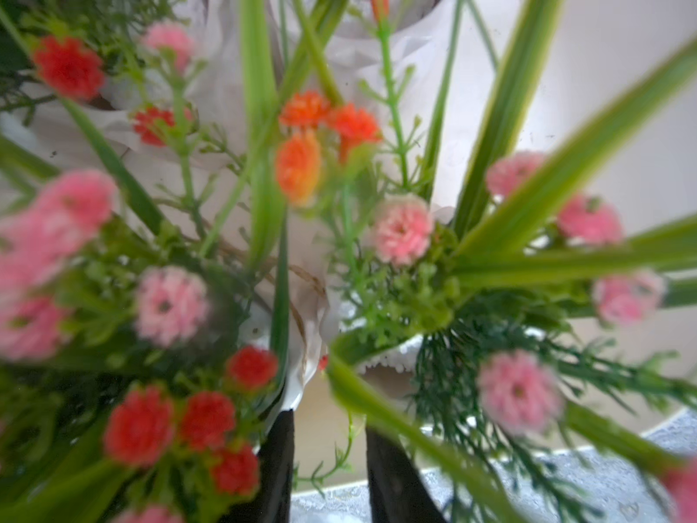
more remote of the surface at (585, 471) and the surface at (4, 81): The surface at (585, 471)
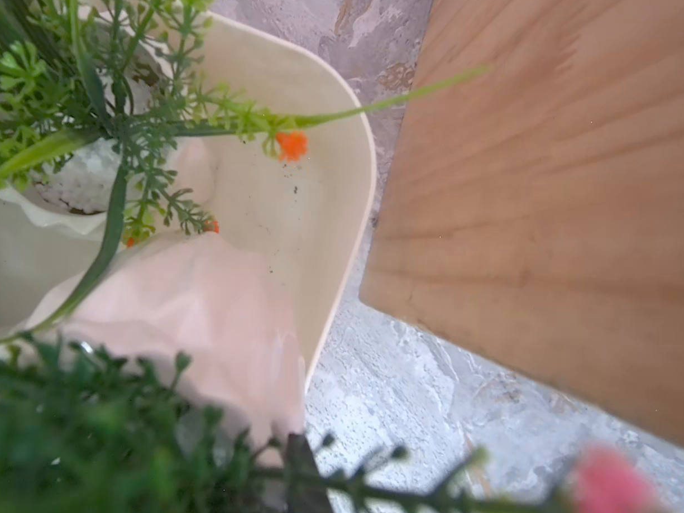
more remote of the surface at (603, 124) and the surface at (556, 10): The surface at (556, 10)
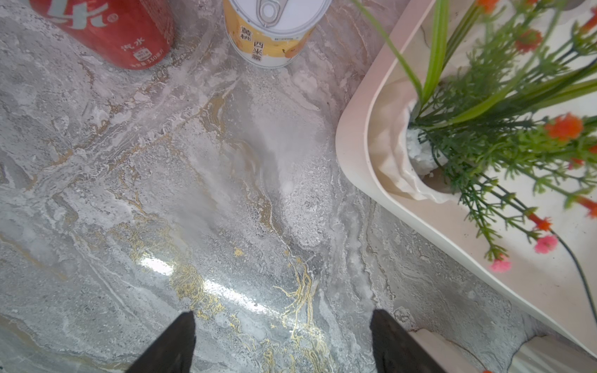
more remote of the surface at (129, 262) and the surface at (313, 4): The surface at (129, 262)
